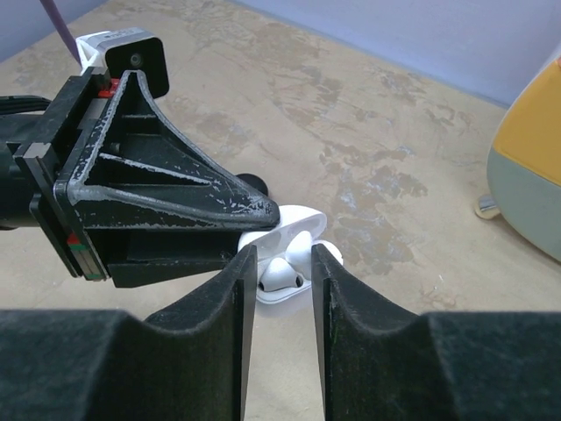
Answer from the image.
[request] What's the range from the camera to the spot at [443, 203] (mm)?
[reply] It's 372 mm away.
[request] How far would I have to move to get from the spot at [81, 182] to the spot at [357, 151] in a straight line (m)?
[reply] I get 0.332 m.
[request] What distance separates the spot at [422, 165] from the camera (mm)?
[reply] I'd say 399 mm.
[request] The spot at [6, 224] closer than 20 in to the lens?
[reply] Yes
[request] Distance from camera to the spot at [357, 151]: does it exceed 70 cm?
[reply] No
